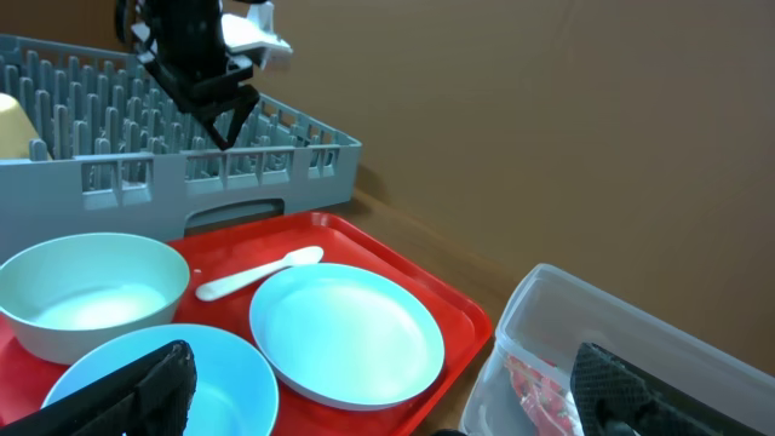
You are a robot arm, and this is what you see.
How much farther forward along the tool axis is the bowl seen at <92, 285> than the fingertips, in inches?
Roughly 8.0 in ahead of the tips.
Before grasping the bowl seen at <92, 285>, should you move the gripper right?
no
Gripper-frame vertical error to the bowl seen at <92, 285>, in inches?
It's 4.7 in down.
